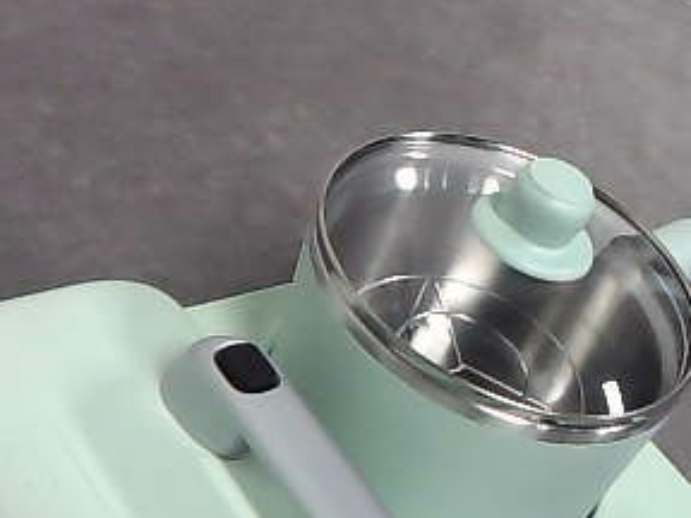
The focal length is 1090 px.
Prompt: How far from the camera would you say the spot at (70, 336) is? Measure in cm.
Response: 39.8 cm.

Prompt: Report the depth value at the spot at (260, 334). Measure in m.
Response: 0.471 m.

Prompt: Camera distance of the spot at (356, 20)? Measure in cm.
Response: 82.3 cm.

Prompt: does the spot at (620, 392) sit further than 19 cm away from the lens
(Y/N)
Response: Y.

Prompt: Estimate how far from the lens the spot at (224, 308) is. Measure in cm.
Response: 47.6 cm.

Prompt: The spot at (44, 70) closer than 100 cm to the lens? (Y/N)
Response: Y.

